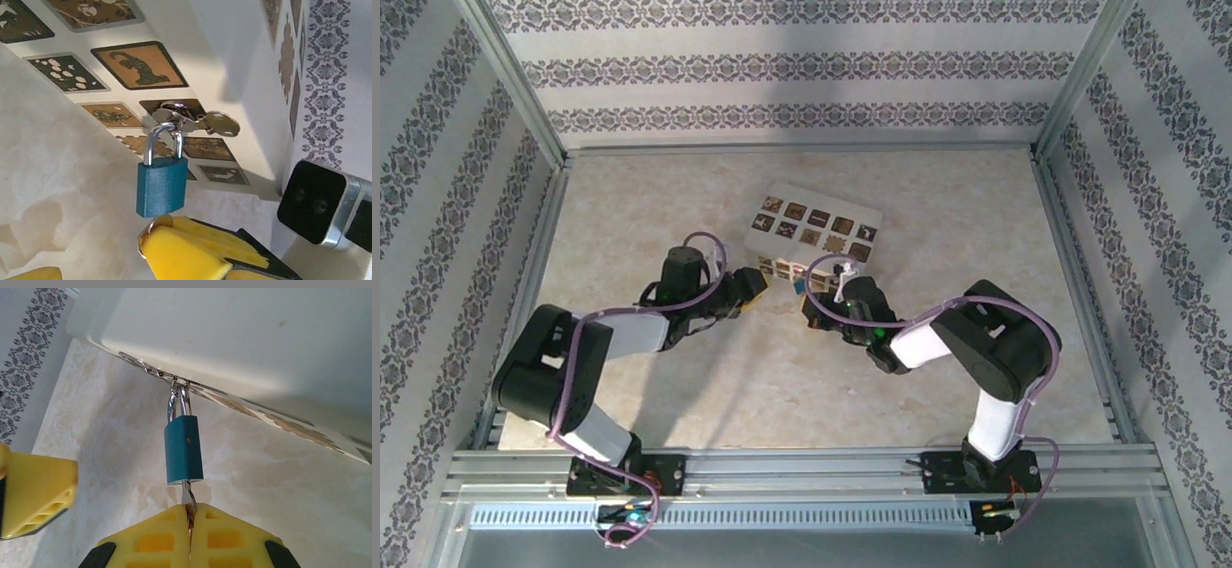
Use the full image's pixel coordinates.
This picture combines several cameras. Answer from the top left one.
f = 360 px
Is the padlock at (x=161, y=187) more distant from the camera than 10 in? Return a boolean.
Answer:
false
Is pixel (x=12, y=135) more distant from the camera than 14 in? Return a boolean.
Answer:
false
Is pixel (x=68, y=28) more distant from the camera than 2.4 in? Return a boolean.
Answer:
true
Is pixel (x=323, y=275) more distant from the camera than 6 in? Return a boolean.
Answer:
true
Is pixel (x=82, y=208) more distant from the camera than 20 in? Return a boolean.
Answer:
false
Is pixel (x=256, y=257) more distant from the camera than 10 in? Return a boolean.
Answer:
false
